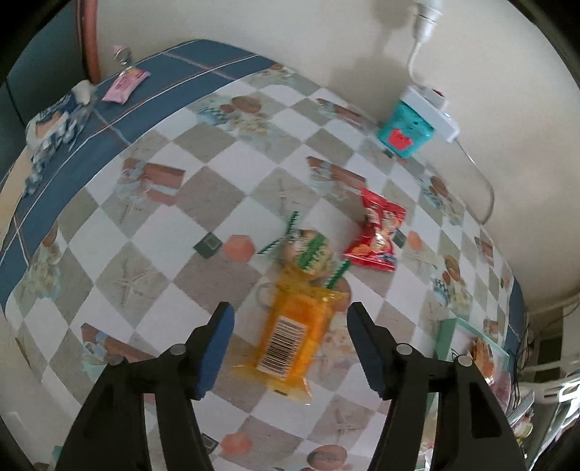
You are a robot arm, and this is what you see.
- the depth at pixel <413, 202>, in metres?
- Looks like 0.316 metres.
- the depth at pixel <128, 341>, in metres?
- Looks like 0.153 metres.
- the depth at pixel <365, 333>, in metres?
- Looks like 0.081 metres.
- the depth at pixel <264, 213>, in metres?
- Looks like 0.234 metres.
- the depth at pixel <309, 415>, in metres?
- Looks like 0.176 metres.
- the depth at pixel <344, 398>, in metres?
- Looks like 0.190 metres.
